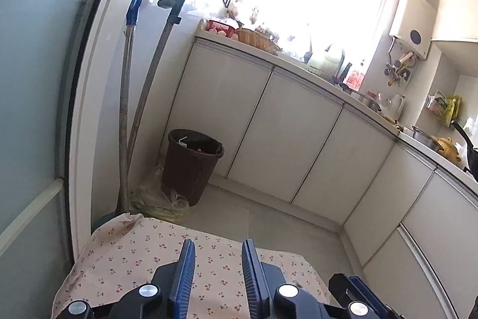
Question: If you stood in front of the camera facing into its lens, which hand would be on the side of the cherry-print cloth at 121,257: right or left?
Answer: right

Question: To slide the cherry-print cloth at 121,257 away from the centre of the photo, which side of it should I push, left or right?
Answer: right

